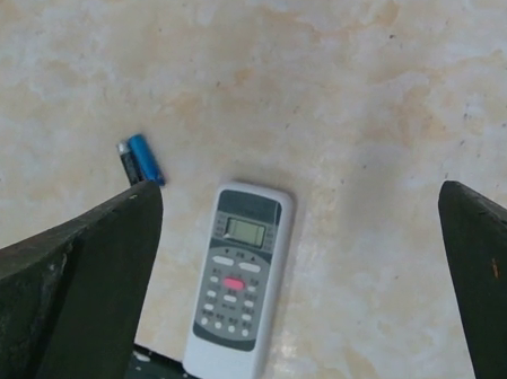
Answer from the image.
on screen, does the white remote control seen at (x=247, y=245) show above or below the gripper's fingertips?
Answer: below
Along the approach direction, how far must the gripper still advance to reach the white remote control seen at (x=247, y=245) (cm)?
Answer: 6.7
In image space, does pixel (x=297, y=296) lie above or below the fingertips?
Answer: below
